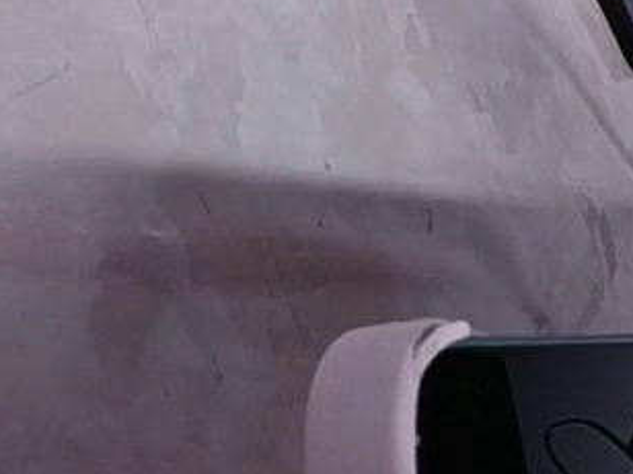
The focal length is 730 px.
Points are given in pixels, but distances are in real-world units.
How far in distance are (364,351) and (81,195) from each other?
6.9 centimetres

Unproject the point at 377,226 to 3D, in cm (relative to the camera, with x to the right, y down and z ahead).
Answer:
(1.4, -0.2, 17.4)

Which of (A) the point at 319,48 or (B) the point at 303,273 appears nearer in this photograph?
(B) the point at 303,273

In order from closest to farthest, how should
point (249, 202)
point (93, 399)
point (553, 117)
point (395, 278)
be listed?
point (93, 399), point (249, 202), point (395, 278), point (553, 117)

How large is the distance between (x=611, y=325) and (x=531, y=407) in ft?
0.630

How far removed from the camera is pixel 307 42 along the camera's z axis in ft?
0.564

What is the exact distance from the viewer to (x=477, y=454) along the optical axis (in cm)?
7.2

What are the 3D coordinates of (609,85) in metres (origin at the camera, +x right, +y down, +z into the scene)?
(0.134, -0.072, 0.313)

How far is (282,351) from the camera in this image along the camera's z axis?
0.473ft

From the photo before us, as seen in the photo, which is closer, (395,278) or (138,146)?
(138,146)

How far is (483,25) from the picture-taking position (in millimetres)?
239

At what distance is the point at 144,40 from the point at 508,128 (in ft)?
0.441

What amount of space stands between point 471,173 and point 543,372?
133 millimetres

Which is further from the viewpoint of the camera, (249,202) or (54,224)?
(249,202)

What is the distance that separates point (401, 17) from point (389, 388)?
158 millimetres

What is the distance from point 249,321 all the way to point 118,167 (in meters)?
0.039

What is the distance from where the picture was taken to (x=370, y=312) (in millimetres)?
164

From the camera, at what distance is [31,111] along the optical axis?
0.118 metres

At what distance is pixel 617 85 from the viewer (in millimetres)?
322

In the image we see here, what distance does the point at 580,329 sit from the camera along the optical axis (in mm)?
234

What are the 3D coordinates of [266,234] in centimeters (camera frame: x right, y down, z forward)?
(-1.0, 0.0, 14.9)

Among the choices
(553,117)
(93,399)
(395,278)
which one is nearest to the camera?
(93,399)

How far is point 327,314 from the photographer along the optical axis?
155 millimetres
